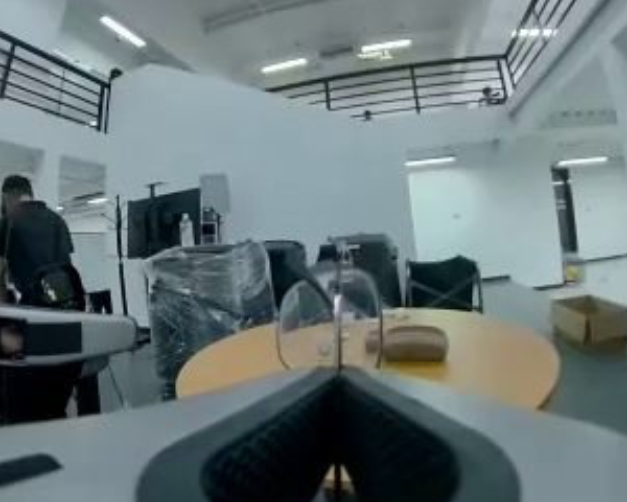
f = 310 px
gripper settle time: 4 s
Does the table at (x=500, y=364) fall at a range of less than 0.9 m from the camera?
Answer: yes
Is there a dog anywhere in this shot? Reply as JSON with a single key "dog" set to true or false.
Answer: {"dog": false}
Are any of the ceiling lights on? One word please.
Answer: Yes
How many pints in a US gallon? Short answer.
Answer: 8 pints
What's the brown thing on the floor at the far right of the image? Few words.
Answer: an open cardboard box
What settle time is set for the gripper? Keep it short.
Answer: 4 s
